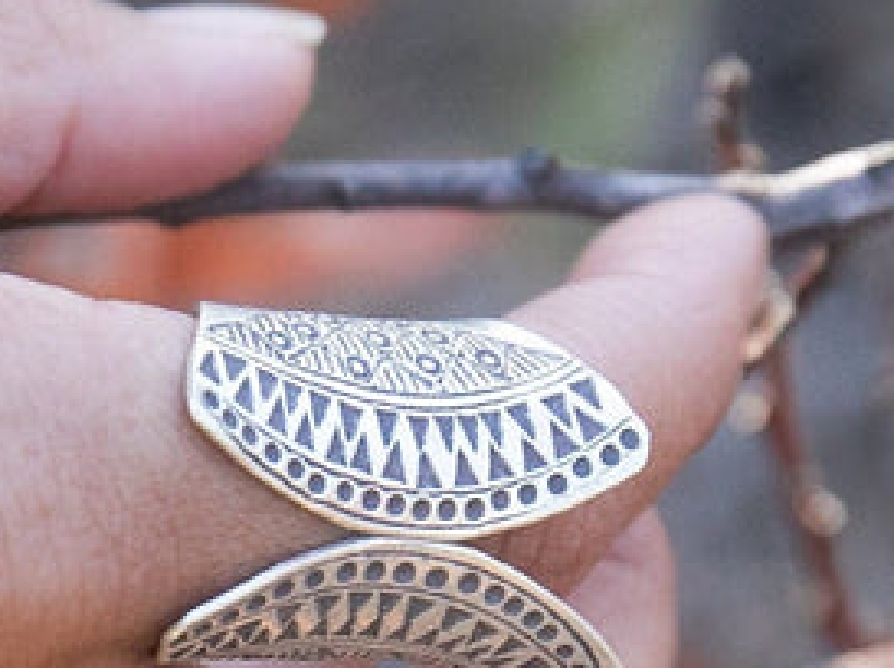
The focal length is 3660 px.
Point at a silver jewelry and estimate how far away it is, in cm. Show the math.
Position in the image: (397, 617)
Endpoints: (181, 617), (597, 633)
Size in the image = sqrt((597 - 181)**2 + (633 - 617)**2) = 416 px
Real size ~ 2.8 cm
Distance = focal length * real size / size in the image = 3660 * 2.8 / 416 = 24.6 cm
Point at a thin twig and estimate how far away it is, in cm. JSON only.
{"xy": [817, 181], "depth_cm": 27.5}
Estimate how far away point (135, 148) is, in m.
0.281
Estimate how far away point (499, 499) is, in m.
0.248
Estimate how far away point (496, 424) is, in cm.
24.9
